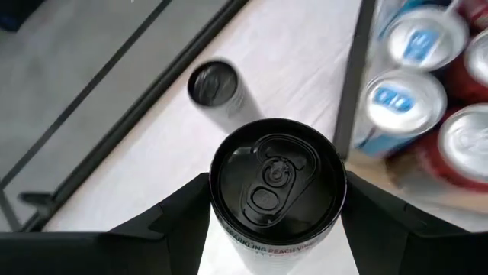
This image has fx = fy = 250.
Question: For horizontal alignment with the stationary gripper, must the Coke can seen at x=451, y=150 be moved to the left? True or false?
Answer: True.

Question: In which vertical direction, as seen in the image, should the gripper move to get farther from the canned beverage seen at x=404, y=101?
Answer: down

Question: Are the robot's fingers to the left of the canned beverage seen at x=404, y=101? True or false?
Answer: True.

